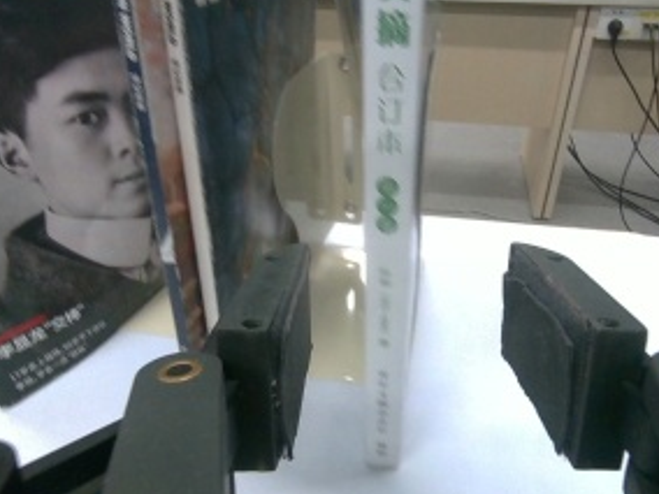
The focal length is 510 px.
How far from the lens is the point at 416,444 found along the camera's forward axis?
263 millimetres

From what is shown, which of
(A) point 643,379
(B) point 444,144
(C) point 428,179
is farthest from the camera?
(B) point 444,144

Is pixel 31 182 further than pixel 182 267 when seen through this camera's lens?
Yes

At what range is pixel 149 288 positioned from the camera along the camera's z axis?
1.193ft

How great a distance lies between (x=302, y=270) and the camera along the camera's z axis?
9.4 cm

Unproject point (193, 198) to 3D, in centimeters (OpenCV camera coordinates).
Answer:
(-5.3, -1.9, 20.2)

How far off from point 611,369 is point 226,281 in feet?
0.625

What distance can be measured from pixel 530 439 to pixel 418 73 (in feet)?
0.684

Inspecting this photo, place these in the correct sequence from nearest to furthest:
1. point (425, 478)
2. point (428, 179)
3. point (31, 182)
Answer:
1. point (425, 478)
2. point (31, 182)
3. point (428, 179)

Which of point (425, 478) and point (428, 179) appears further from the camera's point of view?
point (428, 179)

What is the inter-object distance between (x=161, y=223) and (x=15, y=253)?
0.136 metres

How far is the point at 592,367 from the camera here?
2.69 inches

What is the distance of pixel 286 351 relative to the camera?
0.248ft

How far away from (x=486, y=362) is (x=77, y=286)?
0.254 metres

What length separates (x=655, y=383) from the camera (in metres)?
0.062

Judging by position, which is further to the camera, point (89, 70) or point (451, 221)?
point (451, 221)

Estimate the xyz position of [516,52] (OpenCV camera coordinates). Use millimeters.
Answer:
(532, -554, 1395)

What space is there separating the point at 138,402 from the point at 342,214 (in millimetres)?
352

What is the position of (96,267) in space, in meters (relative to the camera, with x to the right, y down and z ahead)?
(-0.144, 0.013, 0.323)

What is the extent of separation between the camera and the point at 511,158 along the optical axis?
2086 mm

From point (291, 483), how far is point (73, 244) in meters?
0.188

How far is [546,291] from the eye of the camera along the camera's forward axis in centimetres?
8.1

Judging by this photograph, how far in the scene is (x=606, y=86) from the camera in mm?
1391
